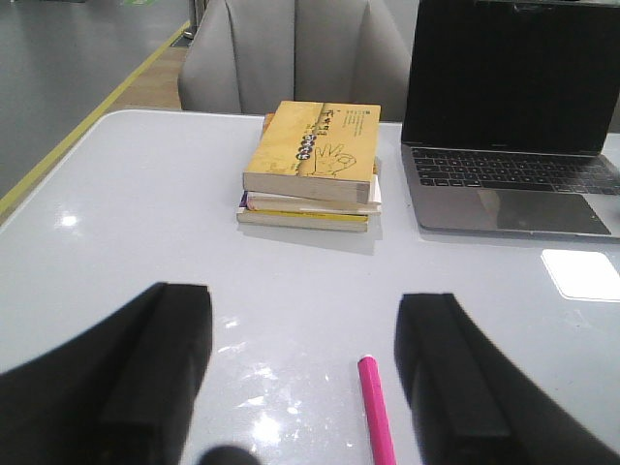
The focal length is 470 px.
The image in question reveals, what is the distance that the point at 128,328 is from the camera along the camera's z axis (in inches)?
3.36

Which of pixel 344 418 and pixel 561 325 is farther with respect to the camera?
pixel 561 325

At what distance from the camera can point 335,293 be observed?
474 millimetres

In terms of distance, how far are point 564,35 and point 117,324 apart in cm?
72.7

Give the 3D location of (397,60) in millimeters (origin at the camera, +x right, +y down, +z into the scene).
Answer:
(173, -300, 951)

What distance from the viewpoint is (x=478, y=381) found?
78mm

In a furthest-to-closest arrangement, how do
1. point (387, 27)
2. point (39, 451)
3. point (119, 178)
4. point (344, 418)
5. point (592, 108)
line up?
point (387, 27) → point (592, 108) → point (119, 178) → point (344, 418) → point (39, 451)

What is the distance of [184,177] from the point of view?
63.9 cm

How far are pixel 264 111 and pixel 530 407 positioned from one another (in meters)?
1.033

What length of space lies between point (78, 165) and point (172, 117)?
0.601 feet

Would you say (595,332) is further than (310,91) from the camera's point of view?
No

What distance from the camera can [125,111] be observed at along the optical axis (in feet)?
2.606

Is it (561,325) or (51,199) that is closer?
(561,325)

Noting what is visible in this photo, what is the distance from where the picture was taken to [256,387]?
1.260 feet

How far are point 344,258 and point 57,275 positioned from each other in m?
0.293

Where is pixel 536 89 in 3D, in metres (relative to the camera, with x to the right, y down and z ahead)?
(0.321, -0.173, 0.682)

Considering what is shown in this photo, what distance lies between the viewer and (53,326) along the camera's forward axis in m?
0.427

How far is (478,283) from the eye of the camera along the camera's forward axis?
0.493 meters

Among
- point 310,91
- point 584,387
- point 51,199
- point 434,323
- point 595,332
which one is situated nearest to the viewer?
point 434,323

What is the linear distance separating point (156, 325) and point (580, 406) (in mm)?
403

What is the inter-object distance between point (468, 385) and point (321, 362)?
1.131 feet

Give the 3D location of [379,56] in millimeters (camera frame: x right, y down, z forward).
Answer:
(139, -314, 970)

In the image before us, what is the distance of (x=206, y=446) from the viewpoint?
0.345m
